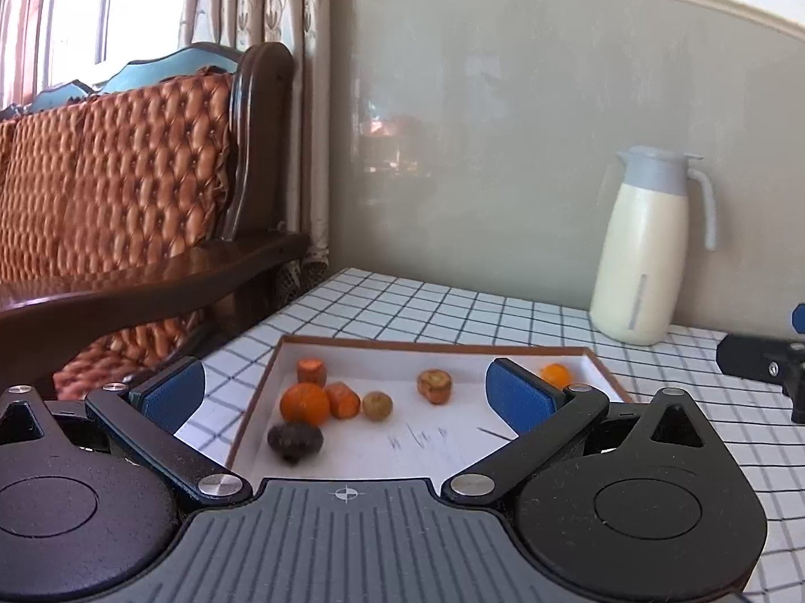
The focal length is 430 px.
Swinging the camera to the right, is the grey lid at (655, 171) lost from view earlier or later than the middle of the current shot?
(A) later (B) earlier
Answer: A
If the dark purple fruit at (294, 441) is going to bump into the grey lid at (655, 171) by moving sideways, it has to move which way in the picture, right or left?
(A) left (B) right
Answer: B
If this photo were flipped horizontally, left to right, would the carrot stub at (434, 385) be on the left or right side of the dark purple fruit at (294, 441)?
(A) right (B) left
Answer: B
